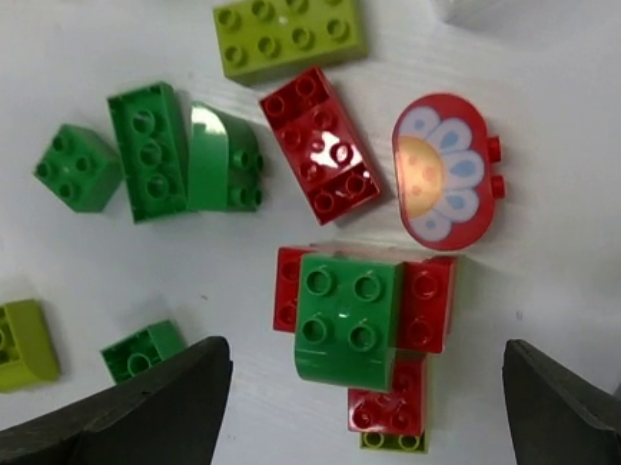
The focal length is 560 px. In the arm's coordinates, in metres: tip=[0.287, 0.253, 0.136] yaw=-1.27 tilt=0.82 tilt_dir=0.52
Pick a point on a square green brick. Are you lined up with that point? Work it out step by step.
Square green brick: pixel (9, 341)
Where the gripper would land, going straight down: (391, 331)
Offset right in the picture ~ -0.220 m
Offset up in the picture ~ -0.023 m
Picture right, in the arm's axes = (cos(yaw), sin(yaw)) = (cos(-1.27), sin(-1.27)) = (0.296, -0.955)
Picture up, in the arm's axes = (-sin(yaw), cos(yaw)) = (0.955, 0.296)
Move = offset right * picture right + offset up * picture up = -0.220 * (0.296, -0.955) + (-0.023) * (0.955, 0.296) = (-0.087, 0.203) m
Target = tip + move = (0.287, 0.253) + (-0.087, 0.203) = (0.200, 0.456) m
Distance to move = sqrt((-0.087)**2 + 0.203**2) = 0.221 m
Lined up (within 0.02 m)? 0.221 >= 0.02, so no
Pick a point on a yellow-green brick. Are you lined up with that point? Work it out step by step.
Yellow-green brick: pixel (282, 32)
Where the gripper would land, going straight down: (391, 331)
Offset right in the picture ~ -0.063 m
Offset up in the picture ~ 0.120 m
Picture right, in the arm's axes = (cos(yaw), sin(yaw)) = (cos(-1.27), sin(-1.27)) = (0.296, -0.955)
Picture up, in the arm's axes = (-sin(yaw), cos(yaw)) = (0.955, 0.296)
Move = offset right * picture right + offset up * picture up = -0.063 * (0.296, -0.955) + 0.120 * (0.955, 0.296) = (0.096, 0.096) m
Target = tip + move = (0.287, 0.253) + (0.096, 0.096) = (0.383, 0.349) m
Distance to move = sqrt(0.096**2 + 0.096**2) = 0.136 m
Lined up (within 0.02 m)? 0.136 >= 0.02, so no
